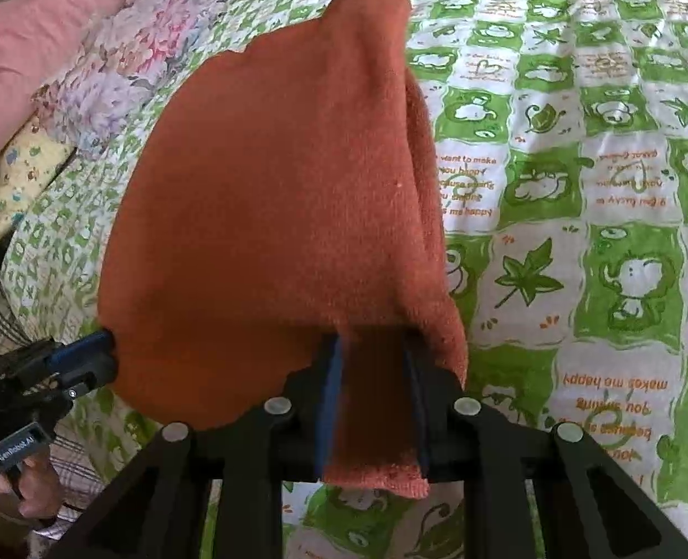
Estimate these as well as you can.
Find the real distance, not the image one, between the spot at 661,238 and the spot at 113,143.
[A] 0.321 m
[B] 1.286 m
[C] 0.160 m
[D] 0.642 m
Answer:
D
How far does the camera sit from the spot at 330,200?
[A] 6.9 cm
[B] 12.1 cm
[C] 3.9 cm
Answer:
B
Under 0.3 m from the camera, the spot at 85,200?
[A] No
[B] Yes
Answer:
A
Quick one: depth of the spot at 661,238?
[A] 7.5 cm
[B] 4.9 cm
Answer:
A
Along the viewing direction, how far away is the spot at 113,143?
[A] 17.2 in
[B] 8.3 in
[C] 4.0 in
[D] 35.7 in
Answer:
A
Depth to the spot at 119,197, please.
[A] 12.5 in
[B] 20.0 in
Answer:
A
